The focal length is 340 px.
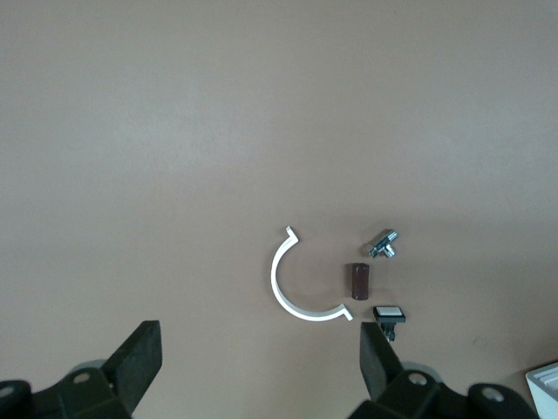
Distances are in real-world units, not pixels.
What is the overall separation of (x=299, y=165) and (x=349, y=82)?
163 millimetres

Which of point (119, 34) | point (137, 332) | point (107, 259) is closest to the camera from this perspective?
point (137, 332)

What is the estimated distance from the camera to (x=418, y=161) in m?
0.588

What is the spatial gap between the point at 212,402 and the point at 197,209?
0.375m

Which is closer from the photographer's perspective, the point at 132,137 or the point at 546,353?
the point at 132,137

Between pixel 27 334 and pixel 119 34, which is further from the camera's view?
pixel 27 334

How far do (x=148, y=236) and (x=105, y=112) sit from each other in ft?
0.750

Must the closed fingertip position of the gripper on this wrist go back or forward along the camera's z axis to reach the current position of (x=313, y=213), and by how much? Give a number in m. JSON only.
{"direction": "forward", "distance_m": 0.437}

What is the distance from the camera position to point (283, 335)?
629mm

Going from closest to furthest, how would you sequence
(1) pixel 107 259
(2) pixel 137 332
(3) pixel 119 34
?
(2) pixel 137 332
(3) pixel 119 34
(1) pixel 107 259

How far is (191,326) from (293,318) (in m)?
0.191

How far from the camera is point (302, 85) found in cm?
57.3

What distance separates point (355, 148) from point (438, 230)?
210 mm

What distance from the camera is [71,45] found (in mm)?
568

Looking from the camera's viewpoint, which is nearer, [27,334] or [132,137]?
[132,137]

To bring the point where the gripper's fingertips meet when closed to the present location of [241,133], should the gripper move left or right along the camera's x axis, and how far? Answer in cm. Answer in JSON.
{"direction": "left", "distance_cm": 5.9}

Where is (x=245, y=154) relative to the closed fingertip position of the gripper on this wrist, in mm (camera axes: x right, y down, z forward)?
(-53, -164, 425)

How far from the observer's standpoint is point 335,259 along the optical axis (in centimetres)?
61.1

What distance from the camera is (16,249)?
2.011 feet

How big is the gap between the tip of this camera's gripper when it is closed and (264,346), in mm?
505

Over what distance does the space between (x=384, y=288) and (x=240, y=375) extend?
0.319 m

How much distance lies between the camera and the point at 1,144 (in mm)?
589

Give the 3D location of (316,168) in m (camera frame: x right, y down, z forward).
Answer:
(0.061, -0.079, 0.591)

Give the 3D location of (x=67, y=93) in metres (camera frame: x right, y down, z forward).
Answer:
(-0.370, -0.206, 0.578)

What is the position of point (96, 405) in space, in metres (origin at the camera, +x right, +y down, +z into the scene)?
(-0.051, 0.053, 0.093)

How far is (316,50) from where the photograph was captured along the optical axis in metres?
0.566

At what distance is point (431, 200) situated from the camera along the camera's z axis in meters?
0.596
